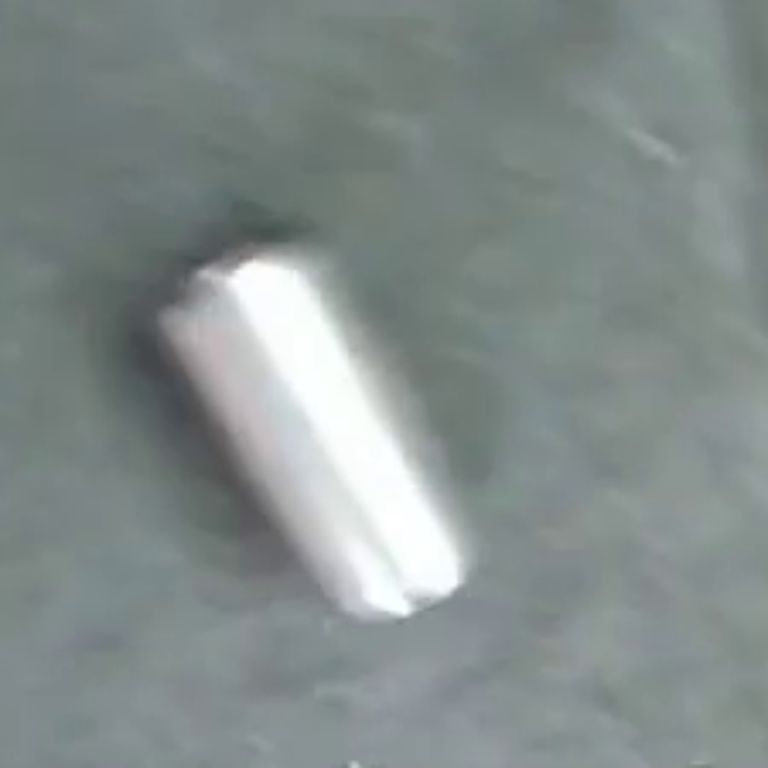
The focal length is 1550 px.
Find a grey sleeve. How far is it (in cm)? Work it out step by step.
Location: (315, 428)
Edges: (219, 260), (425, 606)
Span in pixels = √((425 − 219)² + (606 − 260)²) = 403 px
Real span ≈ 4.8 cm
Depth = focal length × real span ÷ span in pixels = 1550 × 4.8 ÷ 403 = 18.5 cm
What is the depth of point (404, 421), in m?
0.181
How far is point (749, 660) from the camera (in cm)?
19.7
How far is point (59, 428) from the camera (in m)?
0.176
